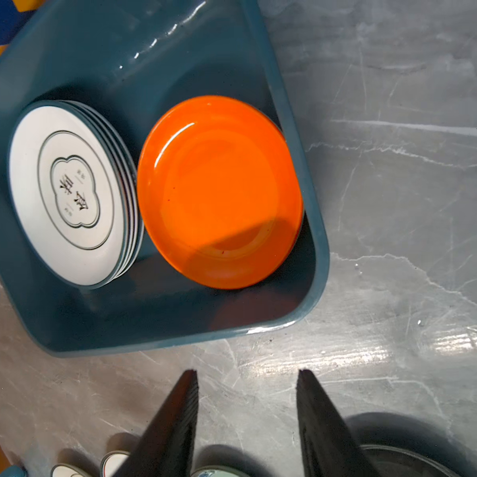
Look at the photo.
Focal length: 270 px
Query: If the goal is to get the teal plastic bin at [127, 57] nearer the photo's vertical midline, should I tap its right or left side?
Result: left
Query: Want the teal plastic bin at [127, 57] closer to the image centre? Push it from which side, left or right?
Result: left
